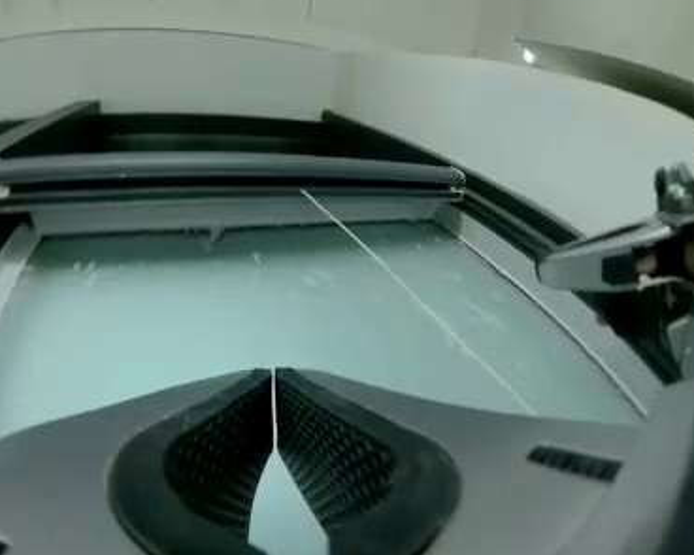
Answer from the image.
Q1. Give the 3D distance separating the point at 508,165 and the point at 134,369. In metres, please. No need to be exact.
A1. 0.70 metres.

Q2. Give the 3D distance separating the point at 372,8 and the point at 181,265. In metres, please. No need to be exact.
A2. 1.67 metres.

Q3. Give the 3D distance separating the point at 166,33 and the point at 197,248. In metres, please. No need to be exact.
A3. 0.87 metres.

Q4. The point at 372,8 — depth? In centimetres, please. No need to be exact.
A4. 115 centimetres.

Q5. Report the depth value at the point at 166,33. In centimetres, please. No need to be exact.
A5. 59 centimetres.

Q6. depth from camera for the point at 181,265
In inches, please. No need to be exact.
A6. 12 inches.

